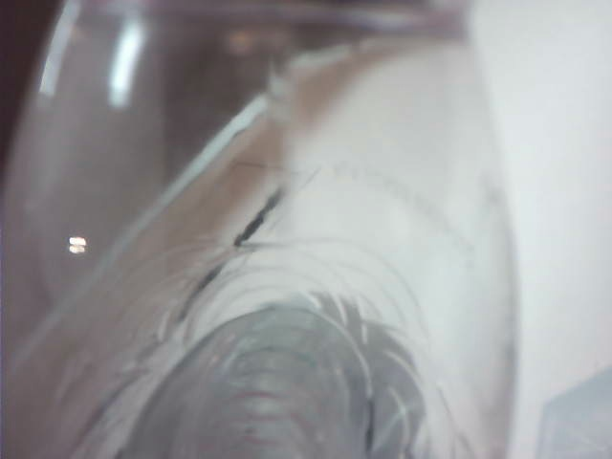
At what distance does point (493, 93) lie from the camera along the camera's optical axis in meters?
0.312

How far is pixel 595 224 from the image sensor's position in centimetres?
21.2

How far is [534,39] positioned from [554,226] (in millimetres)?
188

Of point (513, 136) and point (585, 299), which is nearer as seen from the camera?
point (585, 299)

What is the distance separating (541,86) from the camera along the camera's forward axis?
29.4 cm

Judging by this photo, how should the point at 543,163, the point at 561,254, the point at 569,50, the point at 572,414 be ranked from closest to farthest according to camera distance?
the point at 572,414 < the point at 561,254 < the point at 543,163 < the point at 569,50

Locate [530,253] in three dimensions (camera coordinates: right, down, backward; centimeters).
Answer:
(10.8, 1.2, -21.7)

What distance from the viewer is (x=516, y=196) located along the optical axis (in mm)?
244

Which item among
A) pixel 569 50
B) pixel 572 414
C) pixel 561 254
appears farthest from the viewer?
pixel 569 50

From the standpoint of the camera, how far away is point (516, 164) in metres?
0.259

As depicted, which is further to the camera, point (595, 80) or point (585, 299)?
point (595, 80)

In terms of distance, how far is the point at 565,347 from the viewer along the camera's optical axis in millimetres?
182

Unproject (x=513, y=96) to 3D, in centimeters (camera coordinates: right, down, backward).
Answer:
(13.8, -9.3, -30.1)

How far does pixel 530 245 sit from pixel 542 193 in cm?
3.6

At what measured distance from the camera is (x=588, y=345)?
17.8cm

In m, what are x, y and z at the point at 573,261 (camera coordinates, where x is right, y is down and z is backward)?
(0.122, 0.014, -0.205)

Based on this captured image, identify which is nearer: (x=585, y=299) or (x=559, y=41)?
(x=585, y=299)

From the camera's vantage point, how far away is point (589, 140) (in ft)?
0.810

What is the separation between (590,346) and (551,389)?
0.024 m

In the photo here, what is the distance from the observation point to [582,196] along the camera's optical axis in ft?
0.738

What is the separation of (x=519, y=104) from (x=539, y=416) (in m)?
0.205
